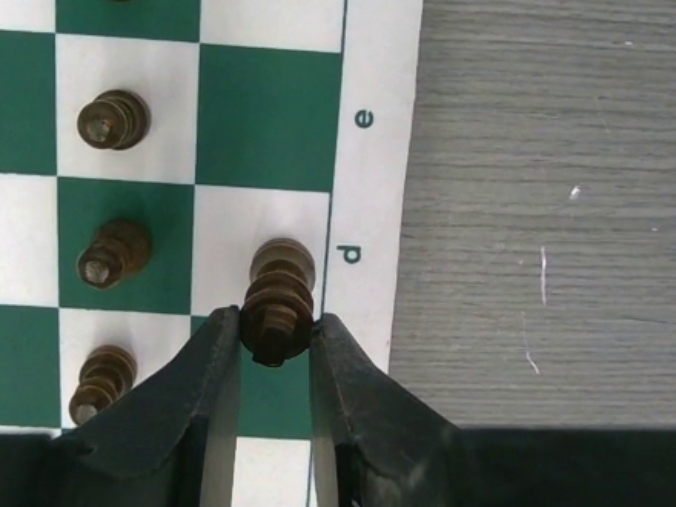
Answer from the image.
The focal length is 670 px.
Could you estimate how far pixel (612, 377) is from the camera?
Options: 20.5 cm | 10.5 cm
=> 20.5 cm
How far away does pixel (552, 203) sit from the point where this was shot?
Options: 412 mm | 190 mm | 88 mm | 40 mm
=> 190 mm
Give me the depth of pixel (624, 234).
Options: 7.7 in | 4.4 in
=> 7.7 in
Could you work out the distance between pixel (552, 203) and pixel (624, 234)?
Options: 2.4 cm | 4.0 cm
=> 2.4 cm
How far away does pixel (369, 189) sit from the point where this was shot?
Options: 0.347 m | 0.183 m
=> 0.183 m
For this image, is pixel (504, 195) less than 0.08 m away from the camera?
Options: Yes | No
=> No
